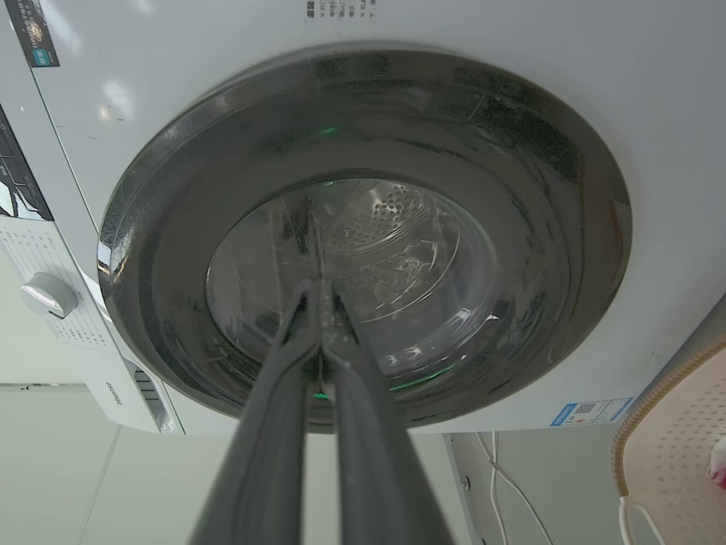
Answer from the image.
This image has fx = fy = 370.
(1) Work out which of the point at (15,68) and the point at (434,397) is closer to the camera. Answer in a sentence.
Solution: The nearer one is the point at (15,68).
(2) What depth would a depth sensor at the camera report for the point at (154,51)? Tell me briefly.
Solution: Roughly 0.249 m.
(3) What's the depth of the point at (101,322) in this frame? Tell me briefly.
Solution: Around 0.412 m.
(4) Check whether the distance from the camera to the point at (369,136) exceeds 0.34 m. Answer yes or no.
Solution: no
